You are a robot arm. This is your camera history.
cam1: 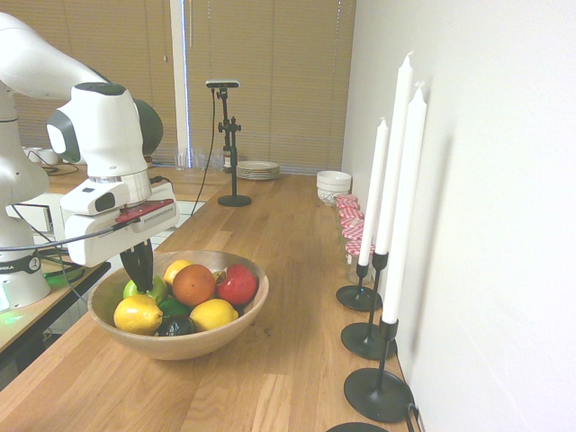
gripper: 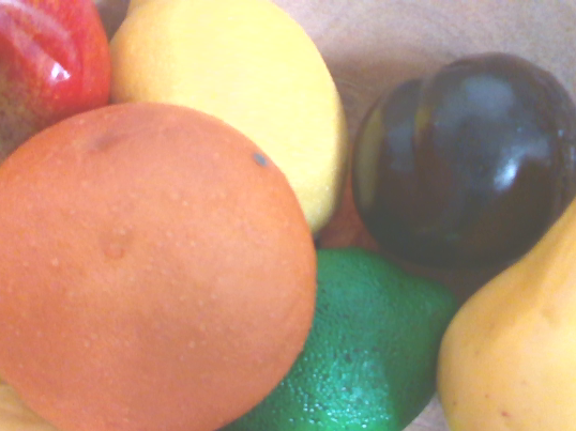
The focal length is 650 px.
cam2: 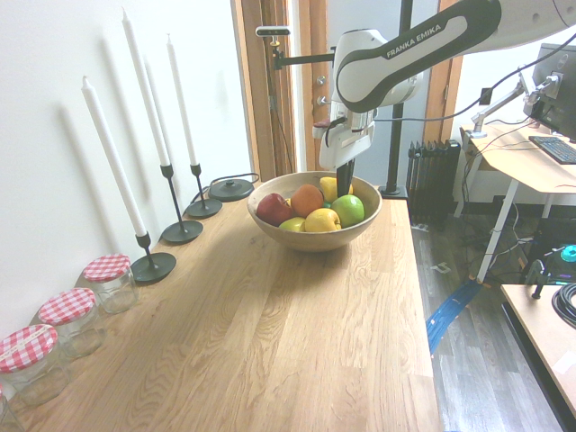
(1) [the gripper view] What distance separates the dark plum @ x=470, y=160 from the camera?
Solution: 6.2 in.
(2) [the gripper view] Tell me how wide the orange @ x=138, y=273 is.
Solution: 2.6 in.
